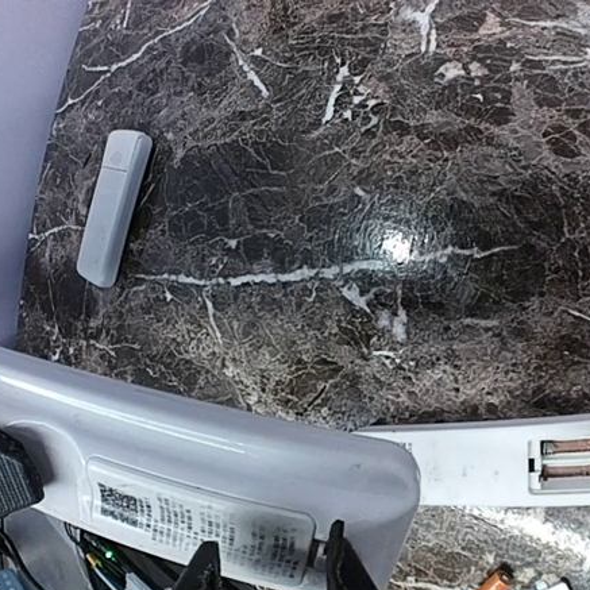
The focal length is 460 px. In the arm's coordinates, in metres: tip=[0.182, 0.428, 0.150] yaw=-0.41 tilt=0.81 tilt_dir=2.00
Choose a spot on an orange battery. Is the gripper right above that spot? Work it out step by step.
Orange battery: pixel (497, 583)
Spot straight below the gripper: (280, 555)
Offset right in the image ≈ 0.030 m
Offset up in the image ≈ -0.063 m
Image right, in the arm's axes = (cos(yaw), sin(yaw)) = (cos(-0.41), sin(-0.41)) = (0.917, -0.399)
Image up, in the arm's axes = (-sin(yaw), cos(yaw)) = (0.399, 0.917)
Move = offset right · image right + offset up · image up = 0.030 · (0.917, -0.399) + (-0.063) · (0.399, 0.917) = (0.002, -0.070) m
Goal = tip + move = (0.182, 0.428) + (0.002, -0.070) = (0.184, 0.358) m
Length of the move = √(0.002² + (-0.070)²) = 0.070 m
Lined up (within 0.02 m)? 0.070 ≥ 0.02, so no
